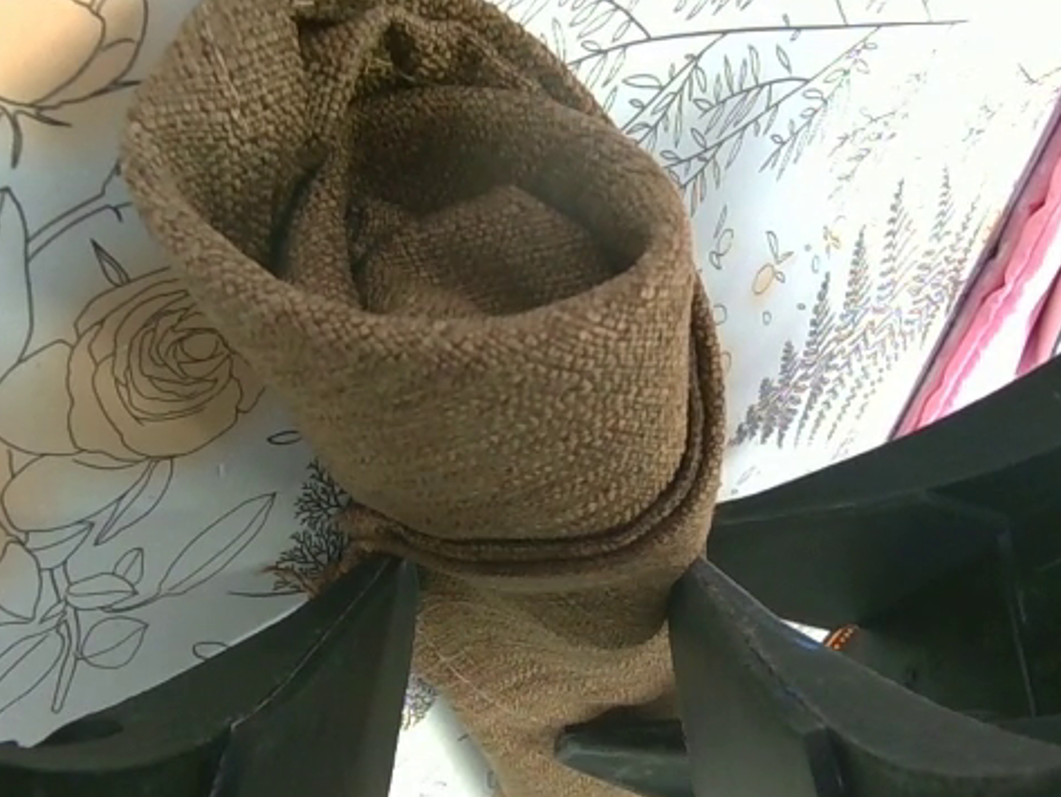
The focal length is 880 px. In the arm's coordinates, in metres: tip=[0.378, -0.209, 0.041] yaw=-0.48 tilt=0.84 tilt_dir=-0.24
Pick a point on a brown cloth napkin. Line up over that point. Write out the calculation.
Brown cloth napkin: pixel (400, 207)
Going straight down, the gripper lands at: (537, 568)
Offset right in the image ≈ -0.011 m
Offset up in the image ≈ 0.064 m
Image right, in the arm's axes = (cos(yaw), sin(yaw)) = (cos(-0.48), sin(-0.48)) = (0.887, -0.462)
Image up, in the arm's axes = (-sin(yaw), cos(yaw)) = (0.462, 0.887)
Move = offset right · image right + offset up · image up = -0.011 · (0.887, -0.462) + 0.064 · (0.462, 0.887) = (0.020, 0.062) m
Goal = tip + move = (0.378, -0.209) + (0.020, 0.062) = (0.398, -0.147) m
Length of the move = √(0.020² + 0.062²) = 0.065 m
Already lined up (within 0.02 m)? 0.065 ≥ 0.02, so no
